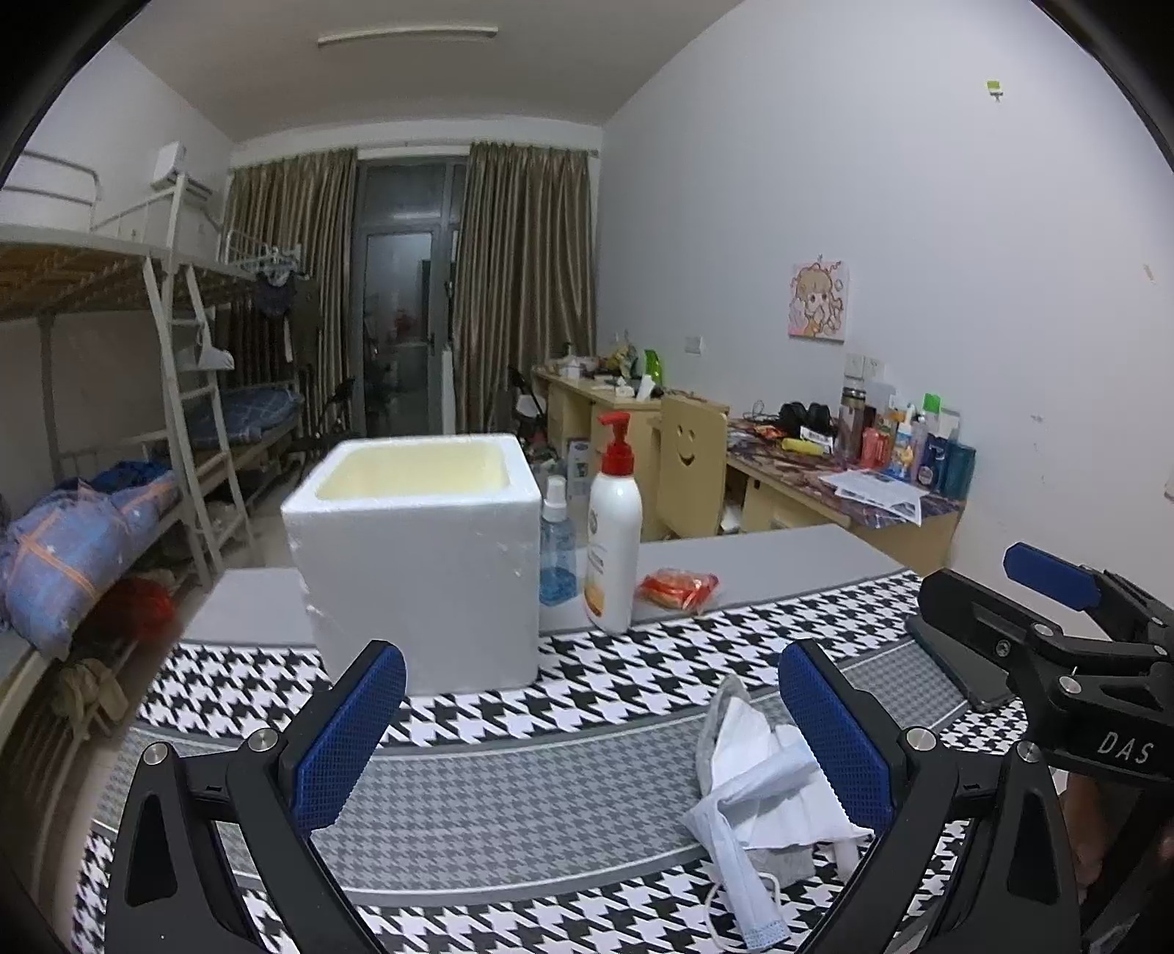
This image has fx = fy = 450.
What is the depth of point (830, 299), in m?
1.329
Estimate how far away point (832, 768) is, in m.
0.075
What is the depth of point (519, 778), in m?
0.258
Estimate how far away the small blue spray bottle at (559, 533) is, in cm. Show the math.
True span ≈ 13.5 cm
Endpoints: (558, 605), (561, 475)
Span in the image = √((561 - 558)² + (605 - 475)²) = 130 px
Distance from the camera = focal length × true span / span in the image = 450 × 13.5 / 130 = 46.7 cm
